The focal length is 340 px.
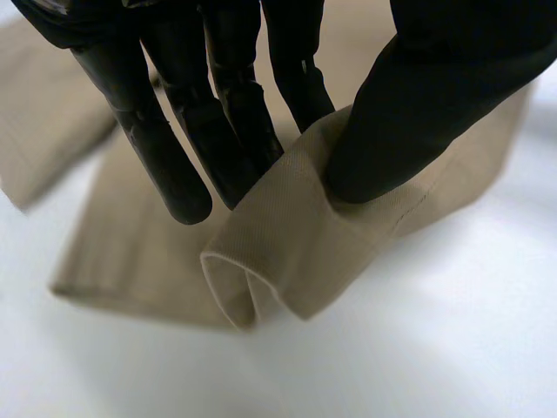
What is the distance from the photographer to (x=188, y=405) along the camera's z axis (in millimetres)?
228

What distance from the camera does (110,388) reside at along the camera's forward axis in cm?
23.8

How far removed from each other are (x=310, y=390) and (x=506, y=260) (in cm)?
16.8

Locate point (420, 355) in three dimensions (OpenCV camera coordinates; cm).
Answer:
(9.4, 9.6, 22.5)

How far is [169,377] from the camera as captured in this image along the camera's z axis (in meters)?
0.237

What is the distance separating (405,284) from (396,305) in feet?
0.055

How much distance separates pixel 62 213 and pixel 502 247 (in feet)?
1.190

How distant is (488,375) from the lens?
217mm

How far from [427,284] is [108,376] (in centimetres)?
23.7

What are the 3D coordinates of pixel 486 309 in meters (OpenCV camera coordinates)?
(0.143, 0.067, 0.234)

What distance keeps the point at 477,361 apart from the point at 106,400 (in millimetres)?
252

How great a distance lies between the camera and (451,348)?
226 millimetres

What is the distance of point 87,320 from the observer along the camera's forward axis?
0.260m

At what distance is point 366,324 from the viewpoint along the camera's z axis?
23.7 centimetres

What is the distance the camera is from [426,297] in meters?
0.241

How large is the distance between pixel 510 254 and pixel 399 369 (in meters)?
0.118

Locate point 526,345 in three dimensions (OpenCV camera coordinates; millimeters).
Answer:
(162, 88, 222)

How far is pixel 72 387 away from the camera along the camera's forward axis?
0.241 meters

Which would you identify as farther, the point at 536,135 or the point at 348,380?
the point at 536,135
